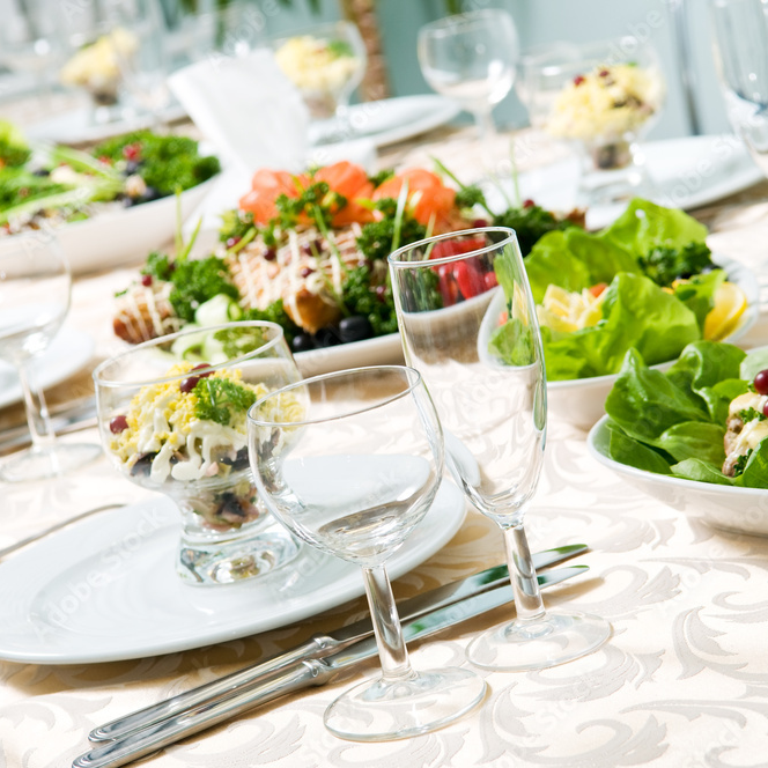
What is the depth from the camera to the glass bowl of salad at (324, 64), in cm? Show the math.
Edges: (306, 30), (332, 117)
Physical size across the view ≈ 17.4 cm
Size in the image = √((332 - 306)² + (117 - 30)²) = 91 px
Focal length ≈ 1140 px
Distance = focal length × physical size / size in the image = 1140 × 17.4 / 91 = 218.0 cm
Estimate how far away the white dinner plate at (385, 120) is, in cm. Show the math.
Edges: (308, 135), (461, 110)
Physical size across the view ≈ 32.4 cm
Size in the image = √((461 - 308)² + (135 - 110)²) = 155 px
Distance = focal length × physical size / size in the image = 1140 × 32.4 / 155 = 238.3 cm
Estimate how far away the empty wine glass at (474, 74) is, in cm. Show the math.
Edges: (484, 9), (484, 138)
Physical size across the view ≈ 21.2 cm
Size in the image = 138 - 9 = 129 px
Distance = focal length × physical size / size in the image = 1140 × 21.2 / 129 = 187.3 cm
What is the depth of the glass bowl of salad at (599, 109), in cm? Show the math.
Edges: (590, 43), (590, 205)
Physical size across the view ≈ 21.9 cm
Size in the image = 205 - 43 = 162 px
Distance = focal length × physical size / size in the image = 1140 × 21.9 / 162 = 154.1 cm
